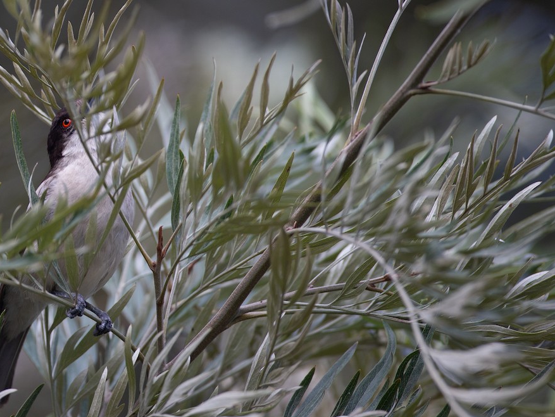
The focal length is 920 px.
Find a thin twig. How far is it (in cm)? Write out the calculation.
Position in the image: (314, 292)
Opposite edges: (238, 308), (390, 278)
Size in pixels = √((390 - 238)² + (308 - 278)²) = 155 px
True size ≈ 8.7 cm
Distance = focal length × true size / size in pixels = 920 × 8.7 / 155 = 51.6 cm
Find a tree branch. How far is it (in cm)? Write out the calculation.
Position in the image: (316, 191)
Opposite edges: (168, 368), (474, 9)
Size in pixels = √((474 - 168)² + (368 - 9)²) = 472 px
True size ≈ 24.3 cm
Distance = focal length × true size / size in pixels = 920 × 24.3 / 472 = 47.4 cm
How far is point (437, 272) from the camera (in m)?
0.409
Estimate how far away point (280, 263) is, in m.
0.438
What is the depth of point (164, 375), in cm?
47.6
